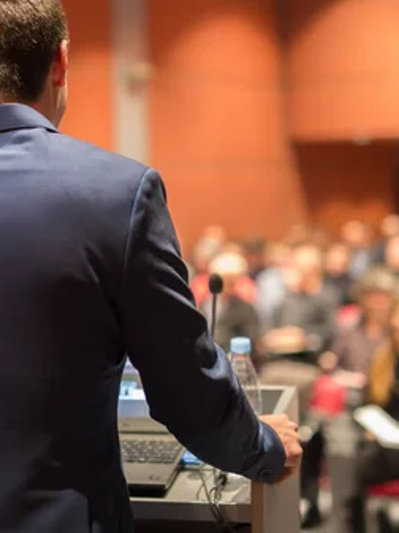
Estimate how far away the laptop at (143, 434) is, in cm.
189.6
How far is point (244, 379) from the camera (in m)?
2.049
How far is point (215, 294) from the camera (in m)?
1.906
